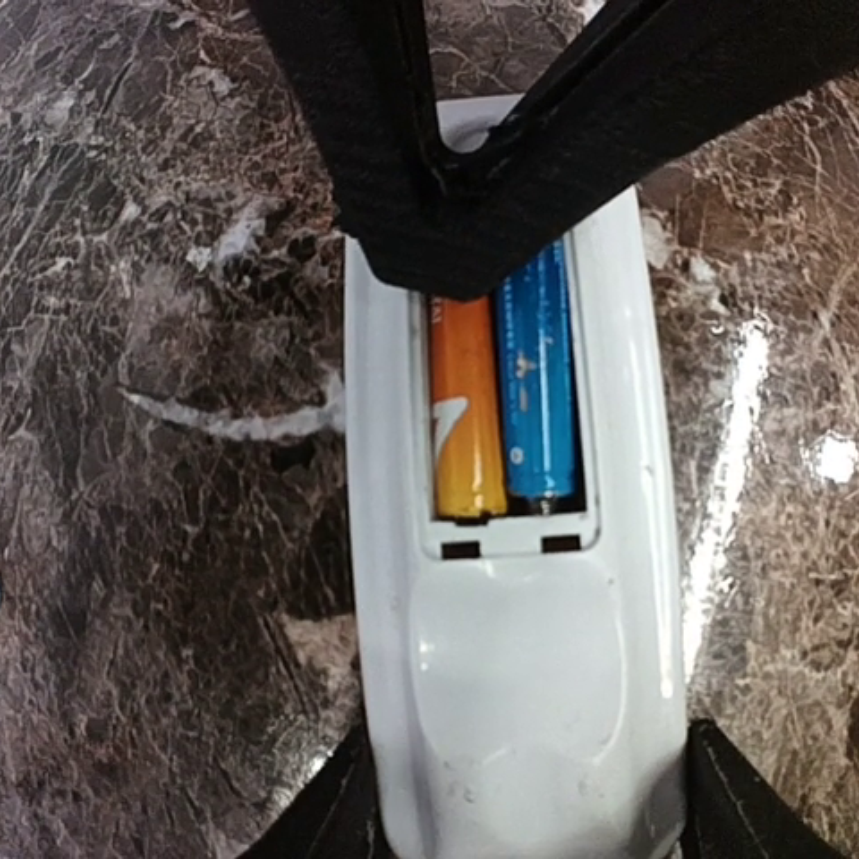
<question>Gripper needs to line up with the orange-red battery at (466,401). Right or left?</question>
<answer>Left</answer>
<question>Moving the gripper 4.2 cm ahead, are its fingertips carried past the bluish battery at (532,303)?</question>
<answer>Yes</answer>
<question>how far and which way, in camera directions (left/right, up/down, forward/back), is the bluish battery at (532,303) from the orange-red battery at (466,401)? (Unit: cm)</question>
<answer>Right 0.9 cm, up 1.4 cm and forward 0.1 cm</answer>
